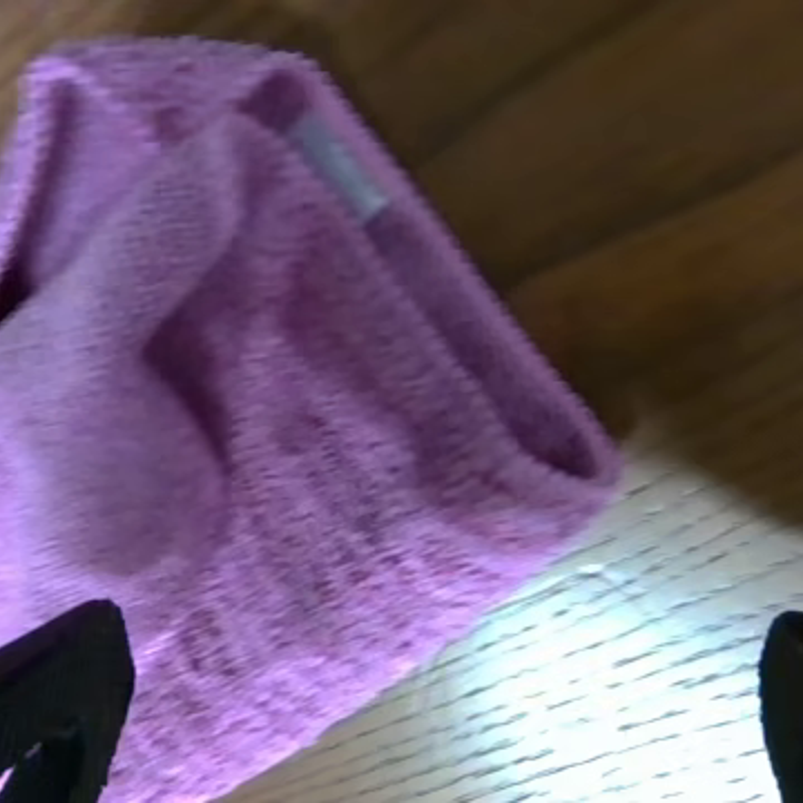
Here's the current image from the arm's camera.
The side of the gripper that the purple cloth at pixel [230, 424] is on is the left.
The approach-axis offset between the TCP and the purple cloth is 39 millimetres.
